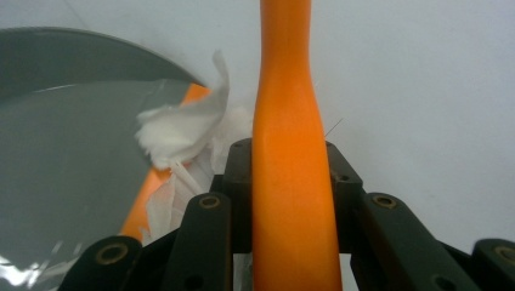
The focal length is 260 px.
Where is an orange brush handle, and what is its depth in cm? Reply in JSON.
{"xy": [294, 224], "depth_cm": 7.0}
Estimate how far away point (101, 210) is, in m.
0.14
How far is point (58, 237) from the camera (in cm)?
13.5
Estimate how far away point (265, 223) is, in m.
0.07
